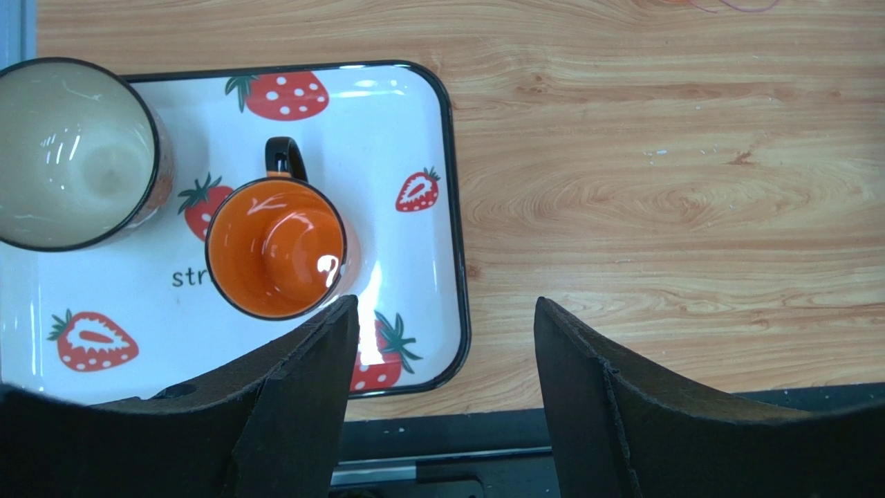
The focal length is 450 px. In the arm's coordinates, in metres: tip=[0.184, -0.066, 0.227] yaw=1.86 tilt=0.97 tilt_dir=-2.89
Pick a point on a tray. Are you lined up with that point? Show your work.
Tray: at (442, 156)
Spot straight below the gripper: (432, 301)
Gap right in the image ~ 0.006 m
Gap up in the image ~ 0.119 m
Image right, in the arm's axes = (cos(yaw), sin(yaw)) = (cos(1.86), sin(1.86)) = (-0.285, 0.958)
Image up, in the arm's axes = (-sin(yaw), cos(yaw)) = (-0.958, -0.285)
Move = gap right * image right + gap up * image up = 0.006 * (-0.285, 0.958) + 0.119 * (-0.958, -0.285) = (-0.116, -0.028) m
Goal = tip + move = (0.184, -0.066) + (-0.116, -0.028) = (0.068, -0.094) m
Distance to move = sqrt((-0.116)**2 + (-0.028)**2) = 0.119 m
Lined up (within 0.02 m)? 0.119 >= 0.02, so no
